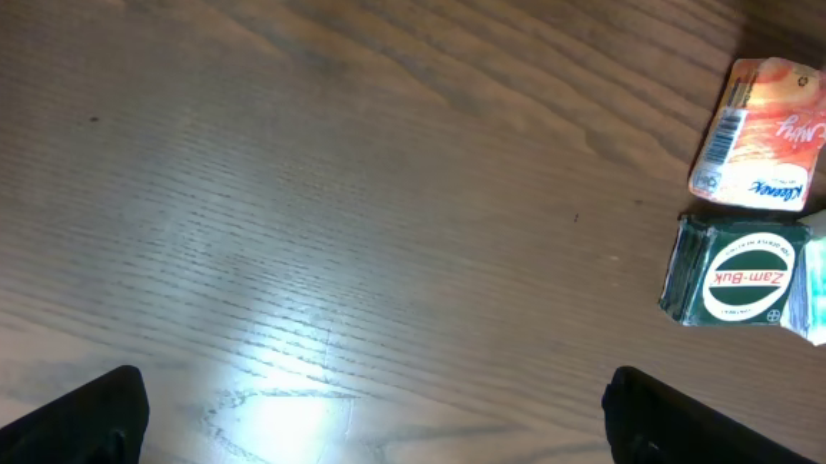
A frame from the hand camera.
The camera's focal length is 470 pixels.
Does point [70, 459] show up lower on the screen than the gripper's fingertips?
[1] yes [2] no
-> [1]
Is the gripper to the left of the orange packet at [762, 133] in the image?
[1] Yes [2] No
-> [1]
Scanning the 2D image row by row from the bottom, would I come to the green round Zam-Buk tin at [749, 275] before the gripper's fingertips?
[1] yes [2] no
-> [2]
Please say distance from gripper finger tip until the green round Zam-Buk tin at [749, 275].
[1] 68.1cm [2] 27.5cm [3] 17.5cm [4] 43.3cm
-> [2]
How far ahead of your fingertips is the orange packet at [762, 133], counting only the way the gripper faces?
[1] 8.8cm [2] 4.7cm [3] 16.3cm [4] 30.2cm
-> [3]
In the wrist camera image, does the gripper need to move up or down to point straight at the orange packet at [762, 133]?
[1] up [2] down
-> [1]
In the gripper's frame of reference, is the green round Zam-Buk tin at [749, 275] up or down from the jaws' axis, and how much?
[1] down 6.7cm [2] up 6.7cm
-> [1]
